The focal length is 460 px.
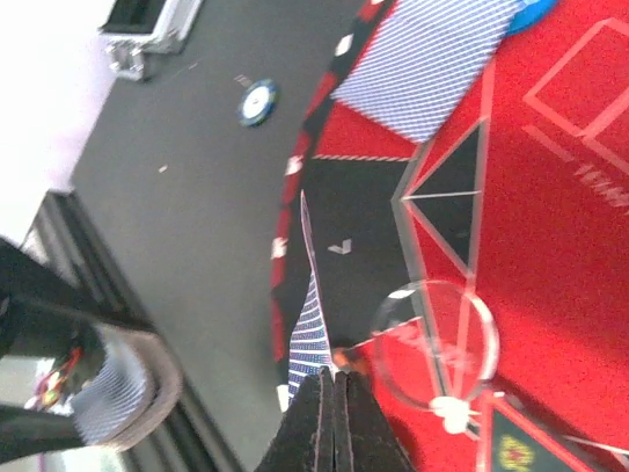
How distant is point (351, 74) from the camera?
0.984 ft

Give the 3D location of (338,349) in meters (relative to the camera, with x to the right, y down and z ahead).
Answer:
(0.013, 0.062, 0.247)

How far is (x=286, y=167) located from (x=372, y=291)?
0.406 ft

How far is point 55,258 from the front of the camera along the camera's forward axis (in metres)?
0.59

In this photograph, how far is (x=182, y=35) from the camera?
49.6 centimetres

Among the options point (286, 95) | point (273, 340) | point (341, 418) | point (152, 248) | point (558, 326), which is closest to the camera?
point (341, 418)

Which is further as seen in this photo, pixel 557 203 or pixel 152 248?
pixel 152 248

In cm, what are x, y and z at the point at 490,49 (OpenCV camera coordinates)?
(9.1, -9.7, 23.3)

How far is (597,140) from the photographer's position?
0.19 m

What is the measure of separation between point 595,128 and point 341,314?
6.09 inches

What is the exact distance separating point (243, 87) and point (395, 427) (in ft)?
0.99

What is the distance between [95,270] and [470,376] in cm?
44.4

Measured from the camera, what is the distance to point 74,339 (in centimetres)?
44.7

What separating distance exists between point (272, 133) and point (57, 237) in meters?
0.41

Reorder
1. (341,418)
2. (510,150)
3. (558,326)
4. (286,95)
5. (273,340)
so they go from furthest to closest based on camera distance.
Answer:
(286,95)
(273,340)
(510,150)
(558,326)
(341,418)

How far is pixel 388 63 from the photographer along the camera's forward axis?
0.926 feet

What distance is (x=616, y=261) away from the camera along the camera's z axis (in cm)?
17.5

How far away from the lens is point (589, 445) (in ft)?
0.54

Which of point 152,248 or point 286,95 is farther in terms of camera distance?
point 152,248

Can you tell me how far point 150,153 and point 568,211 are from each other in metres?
0.42

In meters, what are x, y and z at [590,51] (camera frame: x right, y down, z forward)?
(0.125, -0.084, 0.203)

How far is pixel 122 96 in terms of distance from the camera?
1.935 feet

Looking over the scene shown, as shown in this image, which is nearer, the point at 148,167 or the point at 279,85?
the point at 279,85
